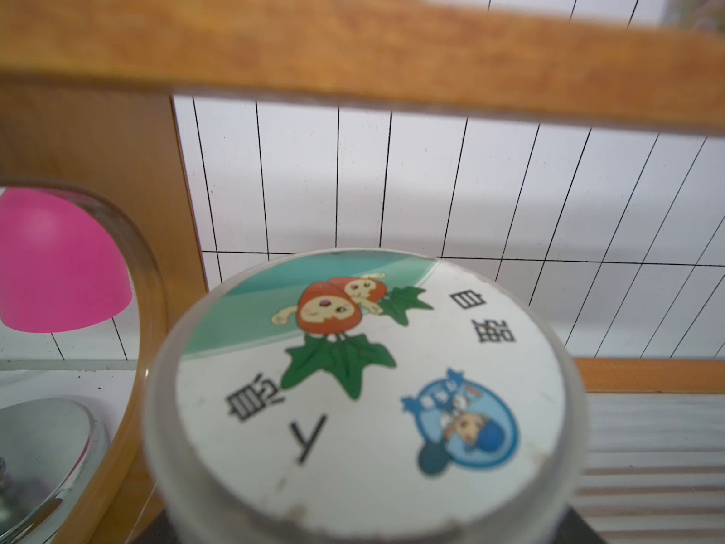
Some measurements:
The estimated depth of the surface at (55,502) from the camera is 9.0 inches.
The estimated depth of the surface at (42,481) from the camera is 9.4 inches.
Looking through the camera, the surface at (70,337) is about 14.8 inches away.
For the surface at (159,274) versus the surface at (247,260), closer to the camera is the surface at (159,274).
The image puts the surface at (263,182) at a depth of 12.5 inches.
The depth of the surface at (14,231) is 8.4 inches.
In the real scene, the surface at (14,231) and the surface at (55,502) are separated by 7.6 inches, point to point.
